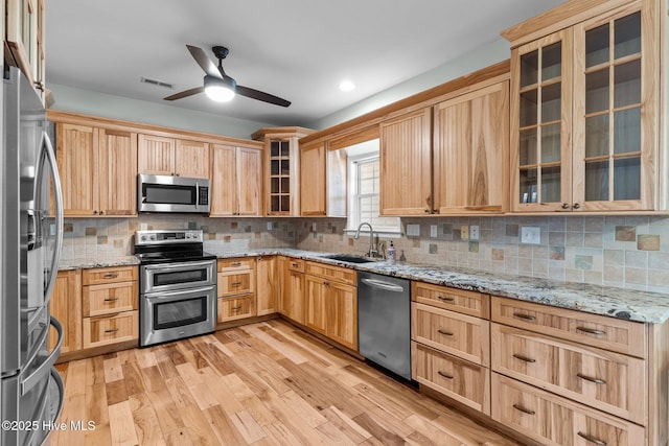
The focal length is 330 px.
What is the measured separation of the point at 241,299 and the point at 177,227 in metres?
1.17

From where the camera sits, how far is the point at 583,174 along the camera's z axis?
1798 millimetres

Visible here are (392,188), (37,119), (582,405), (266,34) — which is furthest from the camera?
(392,188)

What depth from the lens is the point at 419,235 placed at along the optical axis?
3.11m

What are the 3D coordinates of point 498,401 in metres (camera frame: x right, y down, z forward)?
(0.95, 1.04, 1.92)

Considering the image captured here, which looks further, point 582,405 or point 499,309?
point 499,309

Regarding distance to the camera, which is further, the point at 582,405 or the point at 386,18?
the point at 386,18

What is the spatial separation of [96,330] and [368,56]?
11.3 ft

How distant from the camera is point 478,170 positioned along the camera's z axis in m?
2.35

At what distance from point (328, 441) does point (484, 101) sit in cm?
240

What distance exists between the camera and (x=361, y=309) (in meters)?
2.88

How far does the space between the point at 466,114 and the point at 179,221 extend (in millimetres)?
3338

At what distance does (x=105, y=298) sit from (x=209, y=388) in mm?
1441

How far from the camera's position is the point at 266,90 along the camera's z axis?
347 cm

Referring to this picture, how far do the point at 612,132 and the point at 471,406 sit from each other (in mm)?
1746

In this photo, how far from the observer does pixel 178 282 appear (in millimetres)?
3441

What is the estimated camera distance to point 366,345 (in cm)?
282

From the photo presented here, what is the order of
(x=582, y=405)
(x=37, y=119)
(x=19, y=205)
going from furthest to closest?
(x=582, y=405)
(x=37, y=119)
(x=19, y=205)

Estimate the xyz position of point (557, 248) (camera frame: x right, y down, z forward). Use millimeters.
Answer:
(1497, 168, 2211)

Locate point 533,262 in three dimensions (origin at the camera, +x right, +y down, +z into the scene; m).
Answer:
(1.40, 0.28, 2.32)

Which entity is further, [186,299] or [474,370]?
[186,299]

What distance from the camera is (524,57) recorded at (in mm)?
2037

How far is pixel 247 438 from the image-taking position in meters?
1.94
